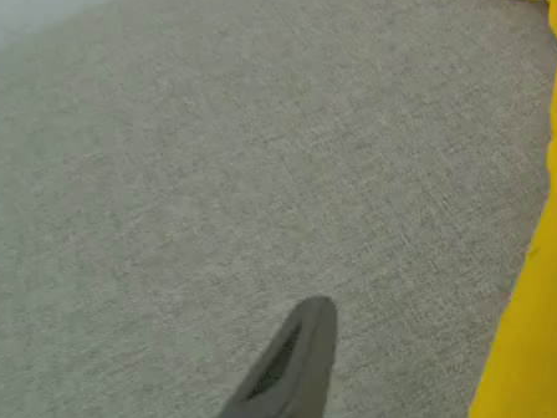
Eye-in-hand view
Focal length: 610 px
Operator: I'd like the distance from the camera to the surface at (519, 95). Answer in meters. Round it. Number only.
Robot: 0.17
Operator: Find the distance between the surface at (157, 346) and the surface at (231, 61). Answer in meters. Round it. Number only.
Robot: 0.11
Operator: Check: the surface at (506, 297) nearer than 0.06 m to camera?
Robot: no
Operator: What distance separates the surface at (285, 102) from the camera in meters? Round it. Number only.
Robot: 0.21
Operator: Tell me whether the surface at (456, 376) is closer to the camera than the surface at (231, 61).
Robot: yes
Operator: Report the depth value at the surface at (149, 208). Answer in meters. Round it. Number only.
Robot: 0.20
